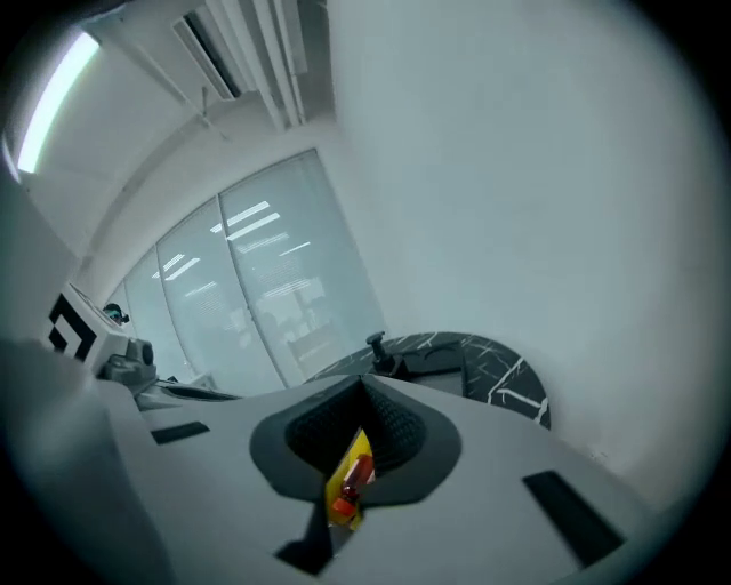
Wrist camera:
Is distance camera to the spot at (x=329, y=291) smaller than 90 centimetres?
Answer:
nope
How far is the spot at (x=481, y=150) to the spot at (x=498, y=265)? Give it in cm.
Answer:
32.6 centimetres
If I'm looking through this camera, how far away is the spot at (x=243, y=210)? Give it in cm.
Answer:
135.9 centimetres
